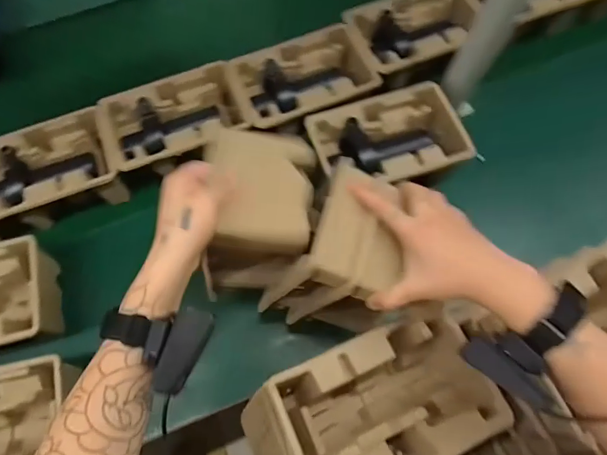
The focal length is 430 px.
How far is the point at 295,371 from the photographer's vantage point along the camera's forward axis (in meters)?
0.447

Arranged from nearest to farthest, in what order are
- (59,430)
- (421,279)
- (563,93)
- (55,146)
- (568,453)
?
1. (59,430)
2. (421,279)
3. (568,453)
4. (55,146)
5. (563,93)

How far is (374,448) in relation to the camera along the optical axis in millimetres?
463

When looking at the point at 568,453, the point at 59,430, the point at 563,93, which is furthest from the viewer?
the point at 563,93

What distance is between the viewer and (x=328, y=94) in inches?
27.35

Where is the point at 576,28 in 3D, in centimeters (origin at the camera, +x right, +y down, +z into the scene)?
(56.5, -41.6, 93.9)

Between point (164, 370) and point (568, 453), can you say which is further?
point (568, 453)

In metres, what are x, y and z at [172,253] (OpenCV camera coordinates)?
(-0.115, 0.023, 0.369)

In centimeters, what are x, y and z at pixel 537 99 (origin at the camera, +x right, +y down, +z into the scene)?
(54.9, -30.5, 106.0)

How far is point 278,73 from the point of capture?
73.0 cm

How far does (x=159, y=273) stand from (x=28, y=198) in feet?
1.331

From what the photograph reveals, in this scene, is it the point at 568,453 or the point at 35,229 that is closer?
the point at 568,453

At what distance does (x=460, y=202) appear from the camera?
4.209 ft

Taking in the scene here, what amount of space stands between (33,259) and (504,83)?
3.596 feet

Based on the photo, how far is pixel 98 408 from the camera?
1.054 ft

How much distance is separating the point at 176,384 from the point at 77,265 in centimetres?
53.7

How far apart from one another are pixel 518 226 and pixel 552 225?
87 mm

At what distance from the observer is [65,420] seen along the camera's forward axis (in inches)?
12.45

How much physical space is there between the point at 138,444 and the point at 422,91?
608 mm

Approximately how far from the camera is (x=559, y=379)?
35.2cm

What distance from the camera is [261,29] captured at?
1.117 m

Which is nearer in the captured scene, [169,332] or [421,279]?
[169,332]

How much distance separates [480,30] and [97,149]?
1.975 feet
